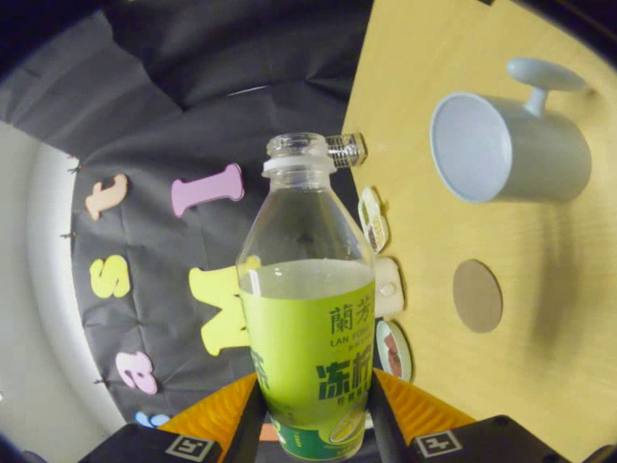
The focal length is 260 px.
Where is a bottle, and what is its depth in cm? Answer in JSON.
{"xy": [305, 262], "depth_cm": 9.5}
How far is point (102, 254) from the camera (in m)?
0.834
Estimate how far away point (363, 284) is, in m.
0.102
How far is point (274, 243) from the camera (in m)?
0.098
